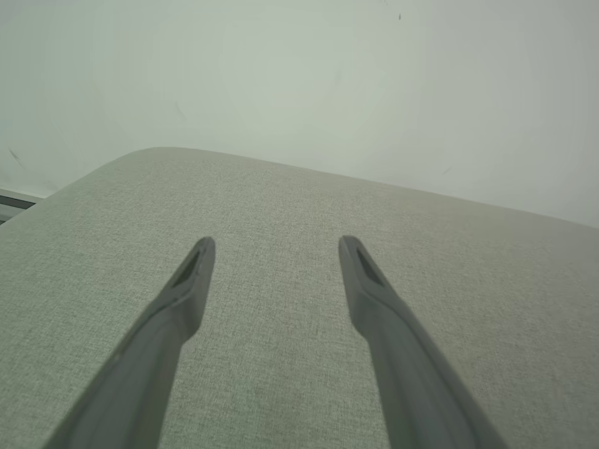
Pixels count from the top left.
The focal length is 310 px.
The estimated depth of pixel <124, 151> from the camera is 0.684 m.
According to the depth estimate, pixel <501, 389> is 0.205 m from the camera.
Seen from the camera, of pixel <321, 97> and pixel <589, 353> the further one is pixel <321, 97>.
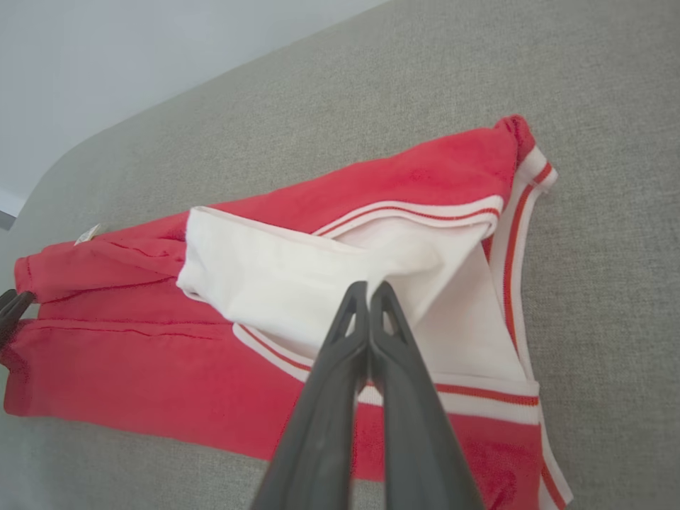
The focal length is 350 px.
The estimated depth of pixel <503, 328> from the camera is 0.142 m.
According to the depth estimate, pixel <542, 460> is 0.117 m from the camera.
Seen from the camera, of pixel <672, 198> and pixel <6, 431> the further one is pixel <6, 431>.
